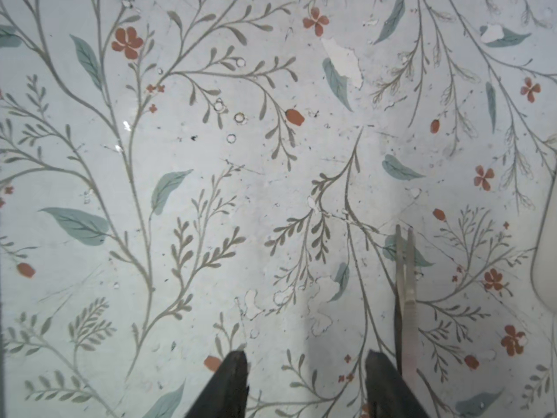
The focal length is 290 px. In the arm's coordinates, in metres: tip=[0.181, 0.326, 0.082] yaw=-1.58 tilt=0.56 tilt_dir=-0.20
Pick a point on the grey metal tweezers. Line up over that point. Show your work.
Grey metal tweezers: at (404, 292)
Where the gripper would land: (289, 311)
Offset right in the picture ≈ 0.066 m
Offset up in the picture ≈ 0.008 m
Picture right, in the arm's axes = (cos(yaw), sin(yaw)) = (cos(-1.58), sin(-1.58)) = (-0.009, -1.000)
Picture up, in the arm's axes = (-sin(yaw), cos(yaw)) = (1.000, -0.009)
Move = offset right * picture right + offset up * picture up = 0.066 * (-0.009, -1.000) + 0.008 * (1.000, -0.009) = (0.007, -0.066) m
Goal = tip + move = (0.181, 0.326) + (0.007, -0.066) = (0.188, 0.260) m
Length of the move = sqrt(0.007^2 + (-0.066)^2) = 0.066 m
Lined up to begin with (within 0.02 m)? 0.066 >= 0.02, so no
